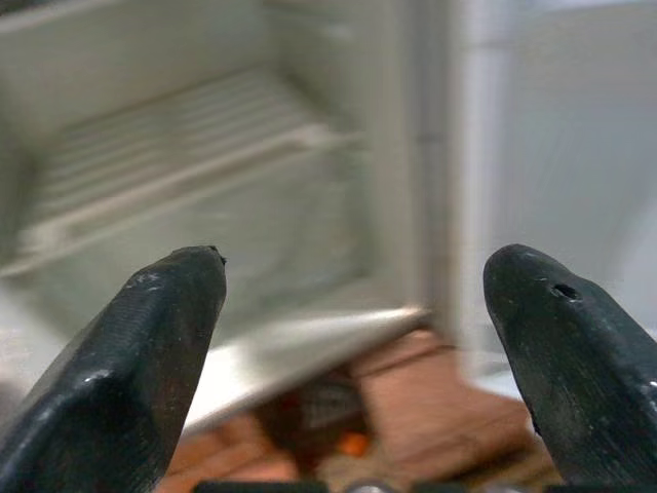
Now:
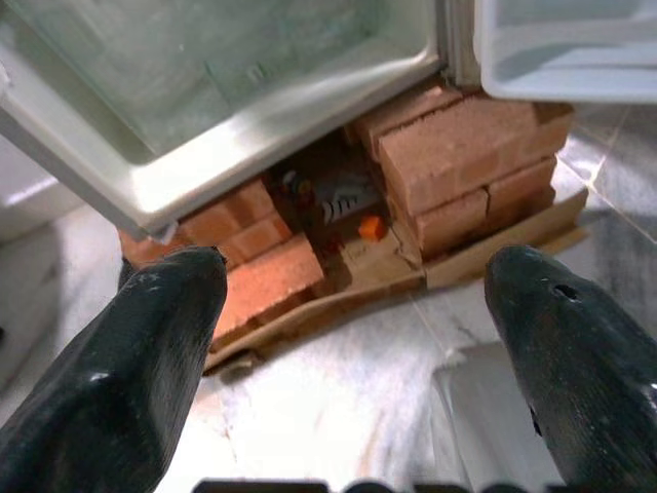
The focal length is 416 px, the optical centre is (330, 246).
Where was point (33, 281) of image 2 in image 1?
out of view
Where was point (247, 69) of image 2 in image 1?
[247, 305]
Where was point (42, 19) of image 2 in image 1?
[68, 282]
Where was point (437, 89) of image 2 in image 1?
[424, 333]
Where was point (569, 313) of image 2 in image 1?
on the gripper
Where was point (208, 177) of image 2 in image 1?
[196, 412]
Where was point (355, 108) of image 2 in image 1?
[345, 351]
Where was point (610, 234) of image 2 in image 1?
hidden
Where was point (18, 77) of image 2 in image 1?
[32, 339]
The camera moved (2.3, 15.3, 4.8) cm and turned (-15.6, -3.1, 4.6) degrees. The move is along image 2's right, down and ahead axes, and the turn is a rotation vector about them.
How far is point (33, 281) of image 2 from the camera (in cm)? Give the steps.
Match in image 1: out of view, so can't triangulate
Depth by eye ~ 87.0 cm
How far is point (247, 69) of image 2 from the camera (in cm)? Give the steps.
Match in image 1: (247, 305)
Lens distortion: small
Corrected for the turn = (247, 305) rotated by (15.6, 3.1, -4.6) degrees = (271, 197)
Disparity in y = 197 - 69 = 128 px
Pixels from centre = 197 - 246 = -49 px
Depth = (focal length * move down - pixels from centre * move ahead) / disparity = (416 * 15.3 - (-49) * 4.8) / 128 = (6364.8 - (-235.2)) / 128 = 6600 / 128 = 51.6 cm
